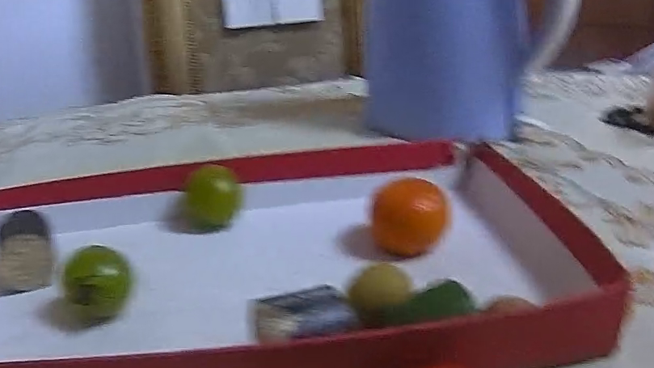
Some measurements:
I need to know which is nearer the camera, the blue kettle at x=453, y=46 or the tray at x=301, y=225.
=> That would be the tray.
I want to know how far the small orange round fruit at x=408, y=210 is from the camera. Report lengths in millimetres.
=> I'd estimate 295 millimetres.
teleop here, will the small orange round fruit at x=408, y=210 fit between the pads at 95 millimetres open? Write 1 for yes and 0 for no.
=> 1
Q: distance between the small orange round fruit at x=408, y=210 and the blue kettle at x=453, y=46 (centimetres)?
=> About 22.7 centimetres, straight-line.
